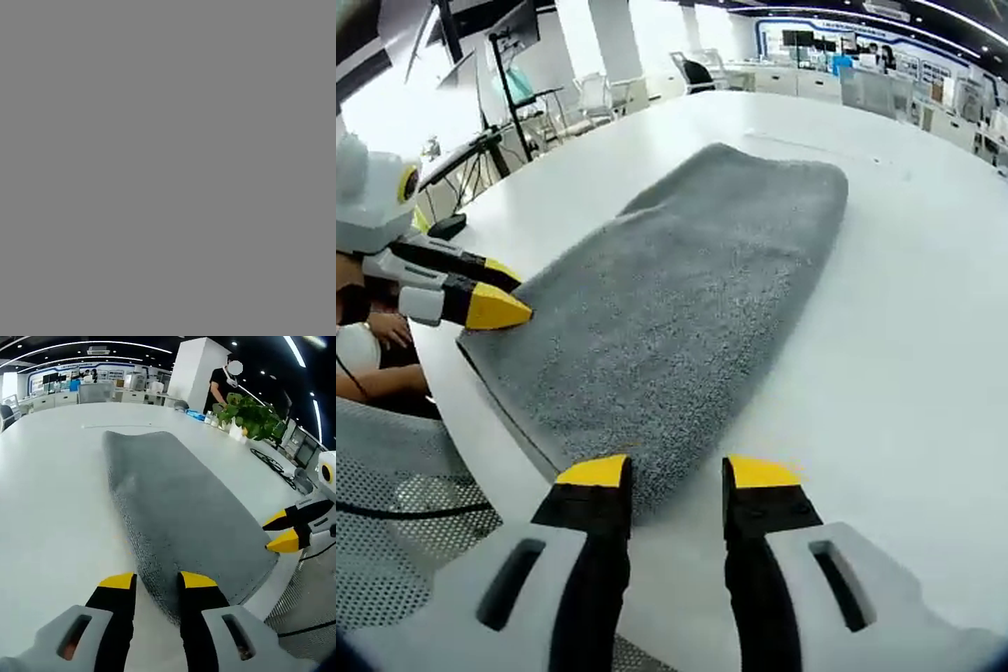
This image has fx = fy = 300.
Q: between the grey towel @ (682, 287) and the surface at (520, 158) which is further from camera
A: The surface at (520, 158).
Q: From this vantage point, how far off is the surface at (590, 477)?
A: 9.0 centimeters.
Q: Report the depth value at the surface at (699, 301).
A: 18.0 centimeters.
Q: Find the depth of the surface at (735, 363).
A: 15.4 centimeters.
Q: How far from the camera would you say the surface at (512, 371) is?
A: 17.5 centimeters.
Q: closest to cam between the surface at (870, 501) and the surface at (600, 336)?
A: The surface at (870, 501).
Q: How far is the grey towel @ (682, 287) to the surface at (870, 501)?
A: 17.0 centimeters.
